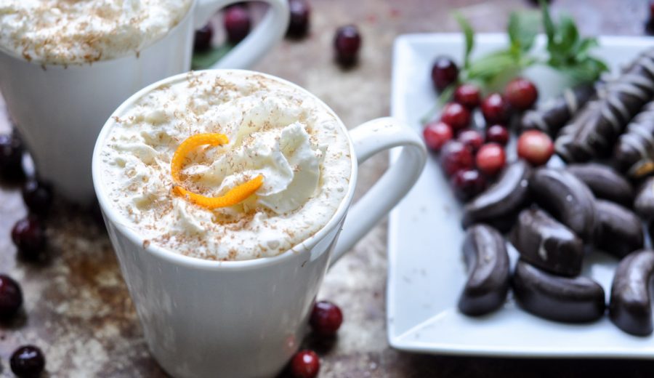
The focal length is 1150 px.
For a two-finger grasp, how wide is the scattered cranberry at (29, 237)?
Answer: Around 13 millimeters
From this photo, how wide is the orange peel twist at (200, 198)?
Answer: Around 26 millimeters
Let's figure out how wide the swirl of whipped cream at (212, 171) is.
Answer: Around 79 millimeters
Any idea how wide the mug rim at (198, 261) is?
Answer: Around 79 millimeters
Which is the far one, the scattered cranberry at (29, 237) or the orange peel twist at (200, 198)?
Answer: The scattered cranberry
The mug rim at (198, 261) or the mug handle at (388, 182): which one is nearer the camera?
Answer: The mug rim
